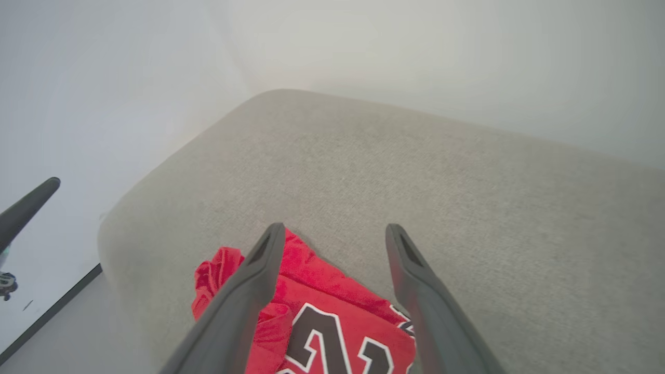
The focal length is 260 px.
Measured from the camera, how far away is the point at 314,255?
270 mm

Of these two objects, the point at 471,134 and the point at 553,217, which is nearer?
the point at 553,217

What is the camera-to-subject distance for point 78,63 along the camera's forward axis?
0.64 metres

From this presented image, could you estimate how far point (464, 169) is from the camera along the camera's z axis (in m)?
0.31

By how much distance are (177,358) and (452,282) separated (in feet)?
0.75

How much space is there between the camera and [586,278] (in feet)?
0.67

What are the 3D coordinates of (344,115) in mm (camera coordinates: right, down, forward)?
(24, -131, 476)

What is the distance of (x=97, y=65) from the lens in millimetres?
675

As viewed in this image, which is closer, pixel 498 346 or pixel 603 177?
pixel 498 346

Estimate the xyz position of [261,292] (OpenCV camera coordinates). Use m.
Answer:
(-0.022, 0.034, 0.080)

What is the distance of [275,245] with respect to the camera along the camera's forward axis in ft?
0.31

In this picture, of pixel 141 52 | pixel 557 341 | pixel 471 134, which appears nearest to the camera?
pixel 557 341

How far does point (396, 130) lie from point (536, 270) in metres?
0.26

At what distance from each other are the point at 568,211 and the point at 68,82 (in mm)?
1057

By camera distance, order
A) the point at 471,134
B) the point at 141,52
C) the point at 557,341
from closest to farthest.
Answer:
the point at 557,341 < the point at 471,134 < the point at 141,52

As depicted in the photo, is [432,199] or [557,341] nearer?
[557,341]

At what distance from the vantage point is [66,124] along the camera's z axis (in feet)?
2.20

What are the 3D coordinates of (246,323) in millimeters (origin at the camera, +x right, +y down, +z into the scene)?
(-24, 38, 70)

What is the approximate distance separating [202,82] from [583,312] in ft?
3.50

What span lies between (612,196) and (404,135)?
0.800 feet

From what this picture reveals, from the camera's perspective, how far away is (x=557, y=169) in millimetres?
289

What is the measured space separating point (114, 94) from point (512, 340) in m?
1.03

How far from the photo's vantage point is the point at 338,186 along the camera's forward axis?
0.34 metres
